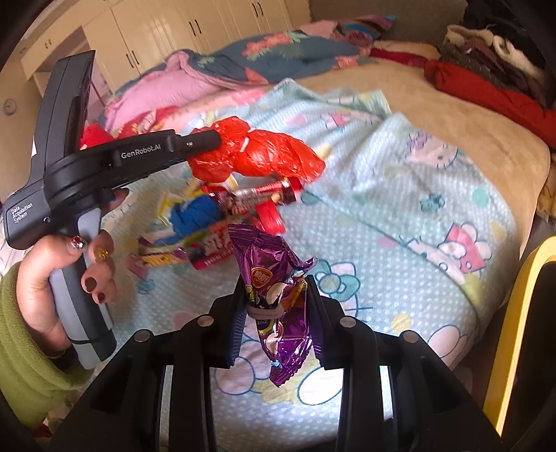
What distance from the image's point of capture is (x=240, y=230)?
0.115m

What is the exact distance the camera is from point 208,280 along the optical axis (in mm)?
185

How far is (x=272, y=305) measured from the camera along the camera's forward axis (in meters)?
0.096

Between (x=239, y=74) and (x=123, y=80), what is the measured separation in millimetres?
2132

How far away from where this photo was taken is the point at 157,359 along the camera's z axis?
0.060 meters

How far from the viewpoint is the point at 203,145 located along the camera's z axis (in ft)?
0.510

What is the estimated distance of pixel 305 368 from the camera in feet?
0.387

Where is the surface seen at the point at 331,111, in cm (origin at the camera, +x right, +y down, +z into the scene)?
(9.4, -20.2, 31.9)

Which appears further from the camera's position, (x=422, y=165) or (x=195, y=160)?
(x=422, y=165)

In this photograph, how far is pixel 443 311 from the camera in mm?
115

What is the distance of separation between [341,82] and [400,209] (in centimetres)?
55.5

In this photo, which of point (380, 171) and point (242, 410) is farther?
point (380, 171)

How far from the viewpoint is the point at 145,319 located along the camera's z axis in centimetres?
17.1

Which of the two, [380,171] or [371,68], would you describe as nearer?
[380,171]

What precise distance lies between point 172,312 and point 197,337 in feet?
0.429

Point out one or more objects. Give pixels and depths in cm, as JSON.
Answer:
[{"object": "chocolate bar wrapper", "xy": [261, 194], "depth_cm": 21.7}, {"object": "purple snack wrapper", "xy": [274, 278], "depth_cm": 10.2}, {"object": "blue glove", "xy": [195, 212], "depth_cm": 21.2}, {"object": "Hello Kitty sheet", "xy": [382, 243], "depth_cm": 16.3}, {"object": "red candy tube", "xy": [222, 247], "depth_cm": 18.0}]

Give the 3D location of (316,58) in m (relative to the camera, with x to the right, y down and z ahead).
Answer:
(0.159, -0.669, 0.635)

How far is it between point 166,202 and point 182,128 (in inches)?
10.86
